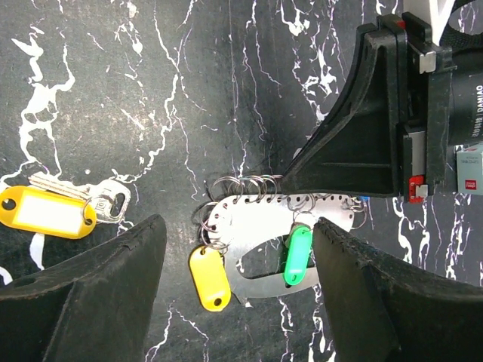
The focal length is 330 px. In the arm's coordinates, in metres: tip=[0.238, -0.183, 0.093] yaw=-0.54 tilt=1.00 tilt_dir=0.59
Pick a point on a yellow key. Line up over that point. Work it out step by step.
Yellow key: at (34, 210)
Where the gripper would land: (172, 209)
Error right in the image ≈ -0.077 m
Error up in the image ≈ 0.003 m
Image right, in the arm's axes = (cos(yaw), sin(yaw)) = (cos(-0.54), sin(-0.54)) = (0.858, -0.514)
Image up, in the arm's axes = (-sin(yaw), cos(yaw)) = (0.514, 0.858)
Move = error right * image right + error up * image up = -0.077 * (0.858, -0.514) + 0.003 * (0.514, 0.858) = (-0.065, 0.042) m
New position = tip + move = (0.238, -0.183) + (-0.065, 0.042) = (0.173, -0.141) m
Distance to move = sqrt((-0.065)^2 + 0.042^2) = 0.077 m
Lined up before moving (within 0.02 m)? 0.077 >= 0.02, so no
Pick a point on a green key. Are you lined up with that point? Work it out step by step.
Green key: at (299, 240)
Where the gripper would land: (172, 209)
Error right in the image ≈ 0.105 m
Error up in the image ≈ -0.029 m
Image right, in the arm's axes = (cos(yaw), sin(yaw)) = (cos(-0.54), sin(-0.54)) = (0.858, -0.514)
Image up, in the arm's axes = (-sin(yaw), cos(yaw)) = (0.514, 0.858)
Move = error right * image right + error up * image up = 0.105 * (0.858, -0.514) + (-0.029) * (0.514, 0.858) = (0.075, -0.079) m
New position = tip + move = (0.238, -0.183) + (0.075, -0.079) = (0.313, -0.262) m
Distance to move = sqrt(0.075^2 + (-0.079)^2) = 0.109 m
Lined up (within 0.02 m)? 0.109 >= 0.02, so no
